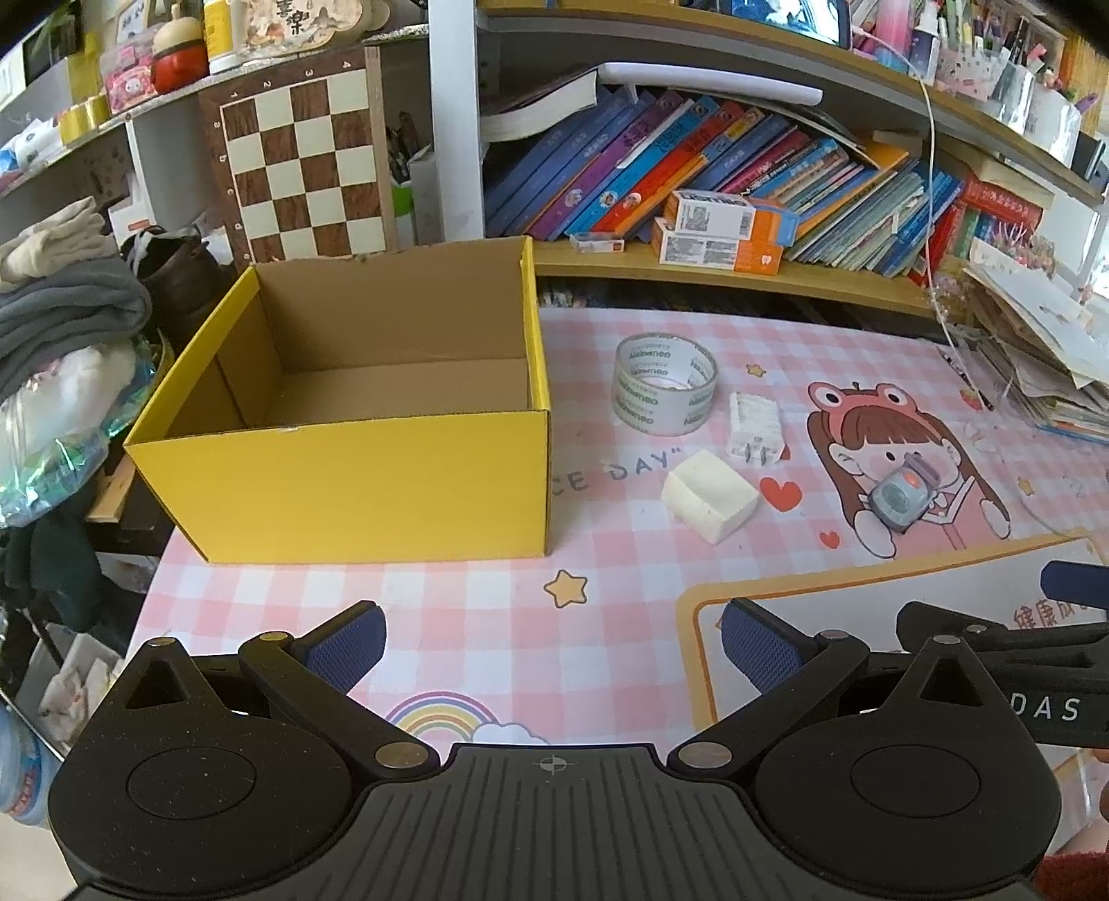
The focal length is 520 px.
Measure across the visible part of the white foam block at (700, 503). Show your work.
Physical size ≈ 4.9 cm
Opposite edges: (684, 523), (731, 467)
Size in the image = √((731 - 684)² + (523 - 467)²) = 73 px
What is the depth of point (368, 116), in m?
0.291
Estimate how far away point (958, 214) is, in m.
0.481
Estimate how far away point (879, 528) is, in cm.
33.3
